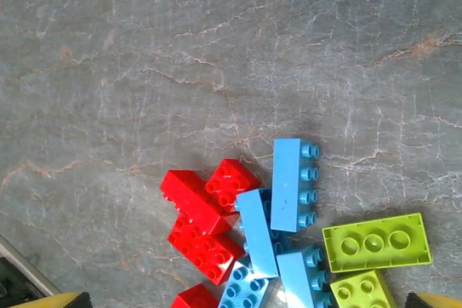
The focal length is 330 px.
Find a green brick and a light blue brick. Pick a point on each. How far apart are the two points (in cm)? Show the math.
Green brick: pixel (394, 241), depth ~ 21.6 cm
Light blue brick: pixel (247, 292), depth ~ 25.9 cm
Gap across the image ~ 10.7 cm
Depth gap = 25.9 - 21.6 = 4.3 cm
Straight-line distance = sqrt(gap across the image**2 + depth gap**2) = sqrt(10.7**2 + 4.3**2) = 11.5 cm
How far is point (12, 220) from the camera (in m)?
0.452
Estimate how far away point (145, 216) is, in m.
0.333
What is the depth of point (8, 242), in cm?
46.3
